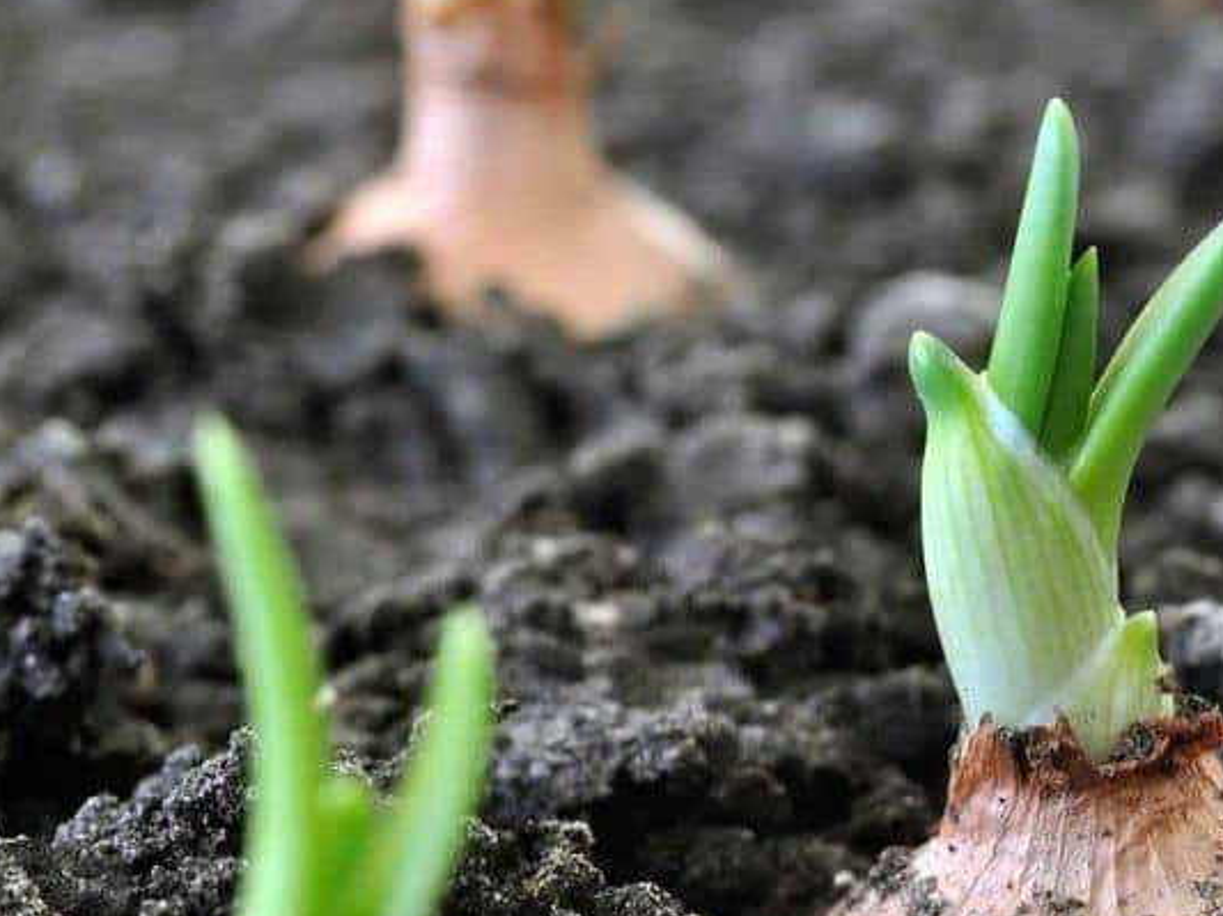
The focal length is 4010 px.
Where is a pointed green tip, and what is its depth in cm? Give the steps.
Pixel: (1038, 272)
Endpoints: (1017, 418), (1061, 102)
Size in pixels = sqrt((1061 - 1017)**2 + (418 - 102)**2) = 319 px
Actual size ~ 2.4 cm
Distance = focal length * actual size / size in pixels = 4010 * 2.4 / 319 = 30.2 cm
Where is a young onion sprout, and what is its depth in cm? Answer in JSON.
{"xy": [1056, 662], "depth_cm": 31.4}
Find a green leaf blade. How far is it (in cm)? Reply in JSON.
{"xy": [1157, 363], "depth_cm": 30.6}
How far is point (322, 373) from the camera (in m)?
0.457
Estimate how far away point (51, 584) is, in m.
0.352
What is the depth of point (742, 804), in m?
0.346
